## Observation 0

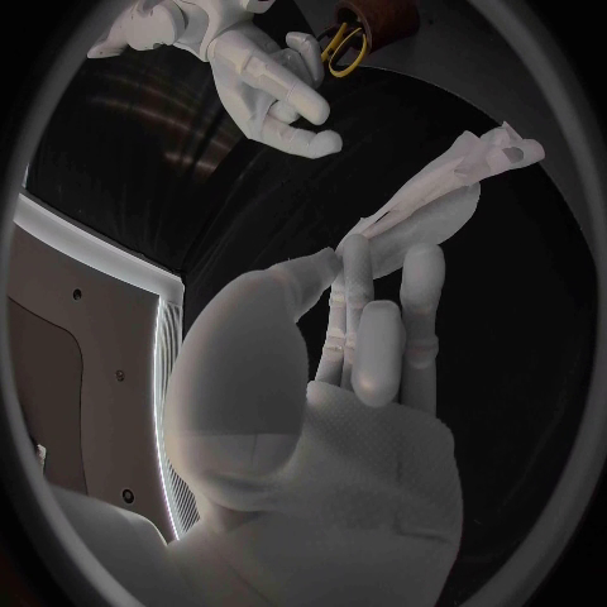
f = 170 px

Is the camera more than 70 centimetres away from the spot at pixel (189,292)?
yep
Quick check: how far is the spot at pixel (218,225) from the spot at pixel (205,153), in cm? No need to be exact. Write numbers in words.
thirty-nine centimetres
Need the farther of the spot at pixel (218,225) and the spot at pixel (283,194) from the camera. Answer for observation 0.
the spot at pixel (218,225)
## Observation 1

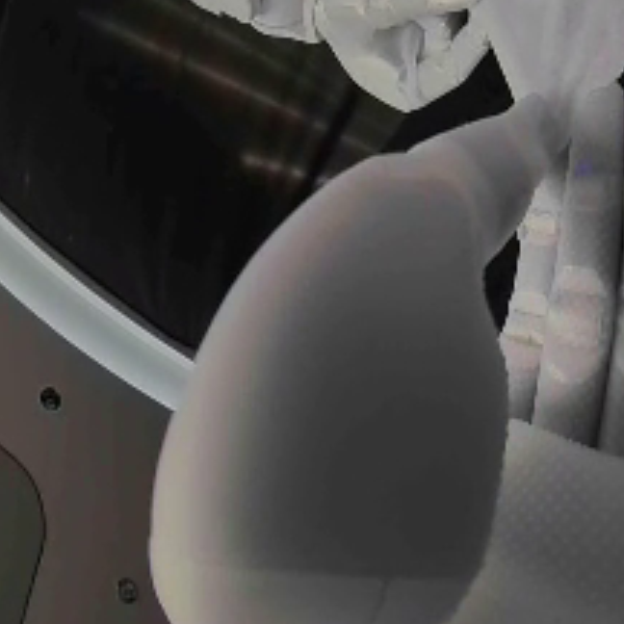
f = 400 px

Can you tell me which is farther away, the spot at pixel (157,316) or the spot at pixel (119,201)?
the spot at pixel (157,316)
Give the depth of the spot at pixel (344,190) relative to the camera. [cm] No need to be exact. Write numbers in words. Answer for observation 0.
fifty-eight centimetres
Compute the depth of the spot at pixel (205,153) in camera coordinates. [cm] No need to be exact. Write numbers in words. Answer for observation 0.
seventy-eight centimetres
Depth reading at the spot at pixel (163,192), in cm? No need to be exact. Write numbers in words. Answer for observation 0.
eighty centimetres
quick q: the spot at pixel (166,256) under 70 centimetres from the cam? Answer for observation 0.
nope
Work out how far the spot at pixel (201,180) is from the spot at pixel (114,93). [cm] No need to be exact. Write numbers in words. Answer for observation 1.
thirty-seven centimetres
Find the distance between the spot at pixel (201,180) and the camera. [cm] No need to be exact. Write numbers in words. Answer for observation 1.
one hundred twenty-eight centimetres
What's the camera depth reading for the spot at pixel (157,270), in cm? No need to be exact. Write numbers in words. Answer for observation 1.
one hundred forty-five centimetres
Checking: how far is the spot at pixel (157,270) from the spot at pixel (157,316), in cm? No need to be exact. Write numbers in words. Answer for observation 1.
sixteen centimetres
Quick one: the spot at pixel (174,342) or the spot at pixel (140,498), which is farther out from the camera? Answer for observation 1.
the spot at pixel (174,342)
